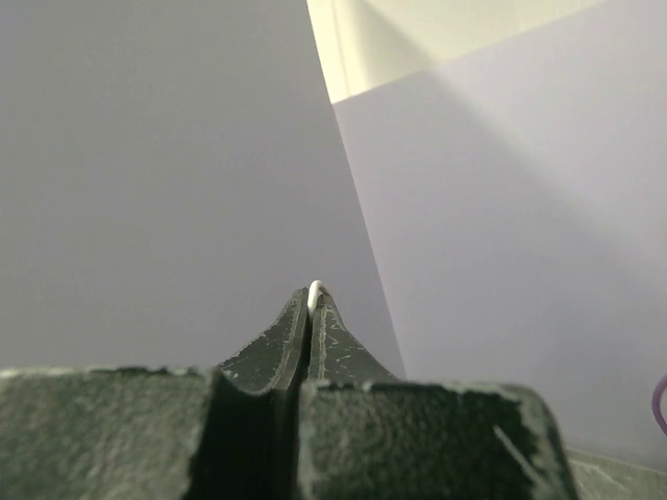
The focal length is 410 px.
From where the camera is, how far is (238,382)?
0.228 ft

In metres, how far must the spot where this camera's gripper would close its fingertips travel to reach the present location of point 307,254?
0.804

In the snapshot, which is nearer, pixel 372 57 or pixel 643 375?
pixel 643 375

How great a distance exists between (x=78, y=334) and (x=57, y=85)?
36.8cm

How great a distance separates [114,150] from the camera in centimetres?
63.9

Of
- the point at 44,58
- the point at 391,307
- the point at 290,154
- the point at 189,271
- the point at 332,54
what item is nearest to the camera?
the point at 44,58

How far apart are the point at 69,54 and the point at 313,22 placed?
60.3 cm

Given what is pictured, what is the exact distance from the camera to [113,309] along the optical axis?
65.3cm

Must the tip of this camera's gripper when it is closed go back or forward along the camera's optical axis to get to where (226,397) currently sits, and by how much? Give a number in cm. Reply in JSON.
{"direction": "back", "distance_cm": 10.9}

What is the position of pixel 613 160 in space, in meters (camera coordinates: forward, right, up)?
(0.697, 0.486, 0.159)

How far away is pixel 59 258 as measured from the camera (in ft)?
1.937

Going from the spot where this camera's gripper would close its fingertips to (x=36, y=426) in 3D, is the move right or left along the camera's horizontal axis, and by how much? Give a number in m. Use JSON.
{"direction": "left", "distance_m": 0.017}

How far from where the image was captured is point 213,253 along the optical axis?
77.4cm

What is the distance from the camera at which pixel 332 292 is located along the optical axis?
1011 mm

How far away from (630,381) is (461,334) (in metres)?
0.354

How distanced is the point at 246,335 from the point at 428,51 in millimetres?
702

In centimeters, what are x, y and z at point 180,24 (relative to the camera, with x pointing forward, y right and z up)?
(72.5, -27.2, 41.0)

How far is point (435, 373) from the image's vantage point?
1134mm

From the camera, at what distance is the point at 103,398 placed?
0.107ft

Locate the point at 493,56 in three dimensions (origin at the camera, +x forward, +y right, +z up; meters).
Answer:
(0.762, 0.304, 0.370)

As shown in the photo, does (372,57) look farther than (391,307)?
No

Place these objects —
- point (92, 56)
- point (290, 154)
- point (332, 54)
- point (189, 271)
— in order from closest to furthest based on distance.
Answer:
point (92, 56) < point (189, 271) < point (290, 154) < point (332, 54)

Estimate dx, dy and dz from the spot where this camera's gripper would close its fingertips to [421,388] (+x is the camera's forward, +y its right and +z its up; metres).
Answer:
(-0.116, 0.013, 0.007)

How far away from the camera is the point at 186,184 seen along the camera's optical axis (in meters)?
0.729

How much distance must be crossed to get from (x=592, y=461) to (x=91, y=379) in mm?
1089

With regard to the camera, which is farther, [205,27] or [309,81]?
[309,81]

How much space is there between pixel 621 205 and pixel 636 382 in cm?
36.4
